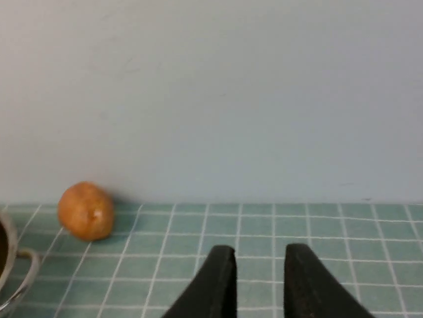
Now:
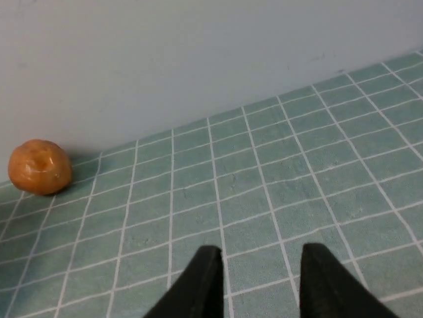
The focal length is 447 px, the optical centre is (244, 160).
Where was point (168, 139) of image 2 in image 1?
[202, 216]
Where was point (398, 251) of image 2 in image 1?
out of view
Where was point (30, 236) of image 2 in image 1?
[64, 280]
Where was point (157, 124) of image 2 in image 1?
[195, 196]
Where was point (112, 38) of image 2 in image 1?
[183, 122]
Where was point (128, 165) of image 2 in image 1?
[161, 231]
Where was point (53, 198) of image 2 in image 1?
[89, 244]
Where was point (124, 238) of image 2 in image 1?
[146, 317]
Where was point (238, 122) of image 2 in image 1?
[266, 221]
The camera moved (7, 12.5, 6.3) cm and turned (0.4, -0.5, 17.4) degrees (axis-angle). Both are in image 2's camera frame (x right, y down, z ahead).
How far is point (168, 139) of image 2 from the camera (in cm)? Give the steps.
Same point in image 1: (202, 216)
Lens distortion: small
Corrected for the turn = (202, 216) rotated by (-0.4, 0.5, -17.4) degrees = (225, 229)
Disparity in y = 229 - 139 = 90 px
Pixels from centre = 229 - 160 = 69 px
Depth = (focal length * move down - pixels from centre * move ahead) / disparity = (447 * 12.5 - 69 * 6.3) / 90 = (5587.5 - 434.7) / 90 = 5152.8 / 90 = 57.3 cm
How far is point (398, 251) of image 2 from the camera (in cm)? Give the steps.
Same point in image 1: out of view, so can't triangulate
Estimated depth: about 33.0 cm
